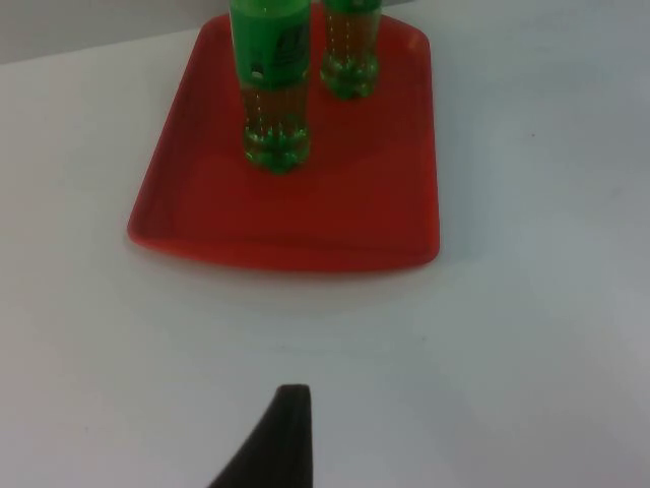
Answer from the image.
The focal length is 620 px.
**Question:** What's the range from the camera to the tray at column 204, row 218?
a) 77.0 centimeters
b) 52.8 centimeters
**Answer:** b

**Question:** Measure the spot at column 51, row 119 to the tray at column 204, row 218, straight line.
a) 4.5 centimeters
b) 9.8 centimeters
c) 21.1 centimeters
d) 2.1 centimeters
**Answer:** c

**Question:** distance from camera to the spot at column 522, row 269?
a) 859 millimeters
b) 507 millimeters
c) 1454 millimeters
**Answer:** b

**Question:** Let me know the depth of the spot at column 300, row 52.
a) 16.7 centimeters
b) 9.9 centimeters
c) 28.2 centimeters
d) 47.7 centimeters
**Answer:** d

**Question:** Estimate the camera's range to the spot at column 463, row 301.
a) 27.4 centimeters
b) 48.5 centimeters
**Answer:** b

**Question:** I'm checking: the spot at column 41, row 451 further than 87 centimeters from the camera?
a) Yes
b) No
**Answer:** b

